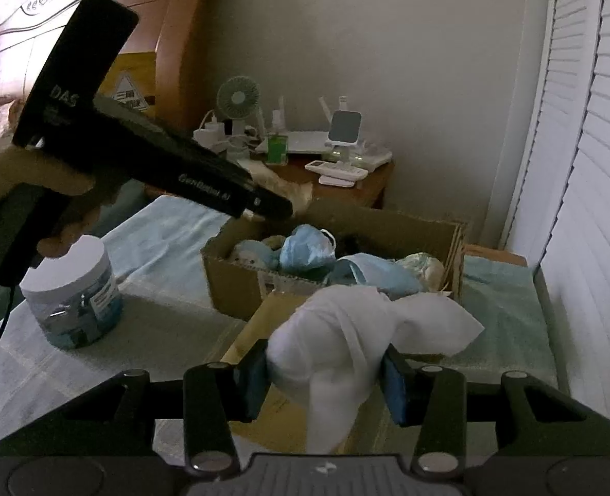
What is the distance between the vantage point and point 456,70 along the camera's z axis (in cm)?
81.9

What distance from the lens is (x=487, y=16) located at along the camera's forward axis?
2.361 ft

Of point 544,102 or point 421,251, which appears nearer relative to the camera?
point 421,251

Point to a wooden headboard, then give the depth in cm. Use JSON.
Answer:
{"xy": [159, 12], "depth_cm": 86.3}

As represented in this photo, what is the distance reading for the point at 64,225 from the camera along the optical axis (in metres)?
0.179

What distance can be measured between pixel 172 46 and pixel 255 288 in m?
0.816

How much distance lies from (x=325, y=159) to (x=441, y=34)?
43.6 centimetres

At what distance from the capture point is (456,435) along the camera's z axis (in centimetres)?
6.1

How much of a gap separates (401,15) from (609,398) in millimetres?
914

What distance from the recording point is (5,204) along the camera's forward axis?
0.151 meters

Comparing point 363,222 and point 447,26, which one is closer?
point 363,222

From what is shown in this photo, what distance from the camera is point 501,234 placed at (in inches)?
37.24

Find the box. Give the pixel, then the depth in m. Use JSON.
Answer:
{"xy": [236, 279], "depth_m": 0.330}

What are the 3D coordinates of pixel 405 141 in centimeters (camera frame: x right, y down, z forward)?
(26.2, -28.1, 95.5)

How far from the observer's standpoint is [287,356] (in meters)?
0.121

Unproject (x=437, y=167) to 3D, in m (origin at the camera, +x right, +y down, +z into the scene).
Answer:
(0.348, -0.215, 0.955)

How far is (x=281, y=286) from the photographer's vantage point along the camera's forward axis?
0.313 metres

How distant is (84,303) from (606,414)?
443 mm

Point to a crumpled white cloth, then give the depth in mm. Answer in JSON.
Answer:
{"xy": [339, 341], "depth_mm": 123}

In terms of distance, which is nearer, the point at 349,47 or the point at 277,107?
the point at 349,47

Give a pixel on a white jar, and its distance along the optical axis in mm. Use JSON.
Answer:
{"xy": [74, 289], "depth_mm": 290}
